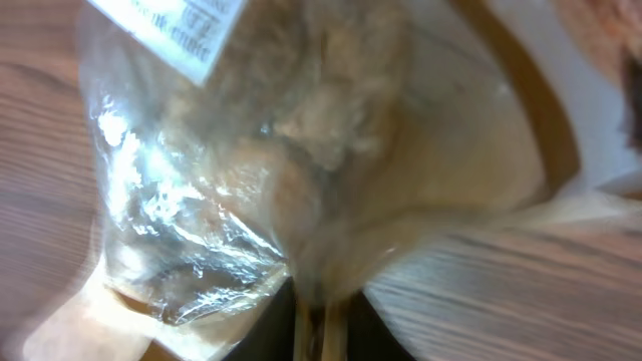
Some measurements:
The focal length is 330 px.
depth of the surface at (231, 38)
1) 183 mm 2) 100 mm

2

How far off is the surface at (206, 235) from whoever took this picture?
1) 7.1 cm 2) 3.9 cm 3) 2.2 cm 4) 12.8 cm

4

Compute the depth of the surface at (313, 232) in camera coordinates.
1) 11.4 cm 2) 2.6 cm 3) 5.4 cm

1

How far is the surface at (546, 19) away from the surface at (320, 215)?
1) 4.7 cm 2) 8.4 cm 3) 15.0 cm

2

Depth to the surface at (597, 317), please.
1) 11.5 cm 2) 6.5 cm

1

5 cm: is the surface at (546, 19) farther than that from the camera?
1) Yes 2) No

1

